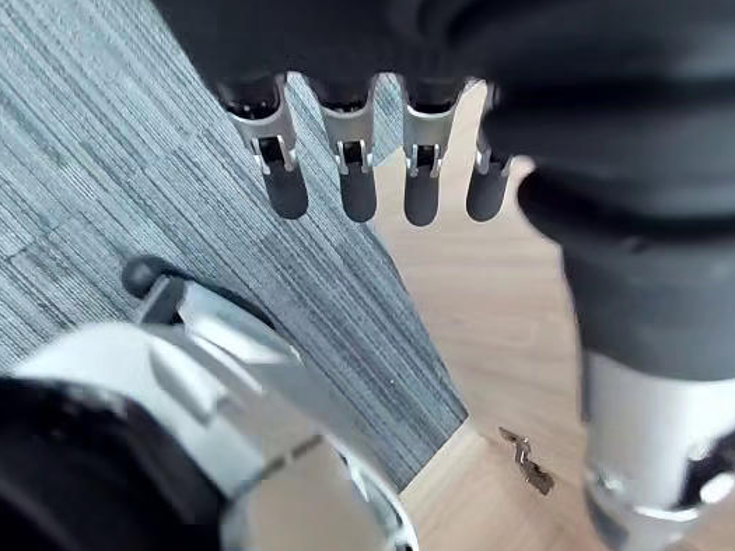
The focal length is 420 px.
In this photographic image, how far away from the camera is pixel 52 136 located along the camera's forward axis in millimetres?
547

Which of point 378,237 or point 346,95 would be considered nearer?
point 346,95

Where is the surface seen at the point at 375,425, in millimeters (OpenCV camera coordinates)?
(15, 234, 656)

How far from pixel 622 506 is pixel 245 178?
0.611m

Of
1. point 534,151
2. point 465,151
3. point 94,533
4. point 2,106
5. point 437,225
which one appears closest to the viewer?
point 534,151

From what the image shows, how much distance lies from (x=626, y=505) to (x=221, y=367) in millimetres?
133

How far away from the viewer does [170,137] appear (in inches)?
23.05

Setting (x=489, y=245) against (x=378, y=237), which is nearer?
(x=489, y=245)

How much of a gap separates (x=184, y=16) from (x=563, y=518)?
2.425 ft

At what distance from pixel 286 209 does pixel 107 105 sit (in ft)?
1.727

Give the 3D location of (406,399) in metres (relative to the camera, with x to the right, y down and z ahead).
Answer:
(0.064, 0.199, 0.674)

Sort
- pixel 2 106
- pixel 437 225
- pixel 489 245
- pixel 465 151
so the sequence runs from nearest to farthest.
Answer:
pixel 465 151, pixel 489 245, pixel 437 225, pixel 2 106

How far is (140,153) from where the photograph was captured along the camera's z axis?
0.574 meters

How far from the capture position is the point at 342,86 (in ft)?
0.358

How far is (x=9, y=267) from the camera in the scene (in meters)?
0.529

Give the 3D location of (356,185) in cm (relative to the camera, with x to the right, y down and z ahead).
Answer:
(-0.4, -3.4, 16.4)

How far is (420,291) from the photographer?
1.900 ft

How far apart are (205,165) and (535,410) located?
1.694 feet

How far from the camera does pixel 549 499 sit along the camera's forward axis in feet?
1.946

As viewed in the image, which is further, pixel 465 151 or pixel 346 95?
pixel 465 151

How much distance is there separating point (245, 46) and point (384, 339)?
24.05 inches

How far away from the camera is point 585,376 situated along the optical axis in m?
0.060

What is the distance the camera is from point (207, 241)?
1.948 feet
